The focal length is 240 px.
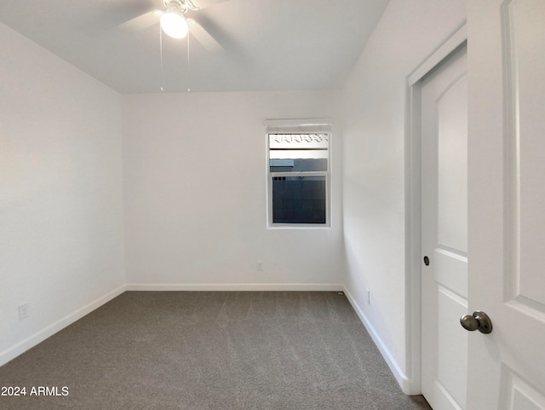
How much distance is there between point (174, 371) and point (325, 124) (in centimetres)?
308

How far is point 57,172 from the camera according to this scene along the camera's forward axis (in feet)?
7.65

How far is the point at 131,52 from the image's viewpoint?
2.28 meters

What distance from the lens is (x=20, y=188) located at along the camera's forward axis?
2.00m

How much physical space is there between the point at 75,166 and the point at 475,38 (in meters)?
3.29

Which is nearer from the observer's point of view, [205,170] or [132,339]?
[132,339]

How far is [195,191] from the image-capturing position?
126 inches

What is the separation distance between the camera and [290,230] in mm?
3199

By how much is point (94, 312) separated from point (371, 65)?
12.5 feet

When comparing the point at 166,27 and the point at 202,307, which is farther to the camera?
the point at 202,307

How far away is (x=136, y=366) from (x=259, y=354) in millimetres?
940

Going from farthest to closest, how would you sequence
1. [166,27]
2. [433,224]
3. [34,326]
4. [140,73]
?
[140,73] > [34,326] > [166,27] > [433,224]

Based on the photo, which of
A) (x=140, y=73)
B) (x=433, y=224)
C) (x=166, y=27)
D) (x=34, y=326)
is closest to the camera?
(x=433, y=224)

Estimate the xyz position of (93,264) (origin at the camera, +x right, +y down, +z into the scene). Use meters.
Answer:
(-2.10, 0.70, 2.76)

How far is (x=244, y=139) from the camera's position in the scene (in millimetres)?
3170

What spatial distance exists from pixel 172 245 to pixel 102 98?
2.03 m

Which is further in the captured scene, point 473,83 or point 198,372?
point 198,372

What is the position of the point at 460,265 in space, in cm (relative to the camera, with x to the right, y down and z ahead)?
(92, 30, 116)

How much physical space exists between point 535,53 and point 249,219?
2.84 metres

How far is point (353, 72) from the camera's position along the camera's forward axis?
2.54 m

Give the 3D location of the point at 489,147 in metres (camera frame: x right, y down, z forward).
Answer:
(0.64, -0.17, 0.69)

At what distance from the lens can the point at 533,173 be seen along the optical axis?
0.59 metres

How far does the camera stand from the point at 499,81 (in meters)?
0.65
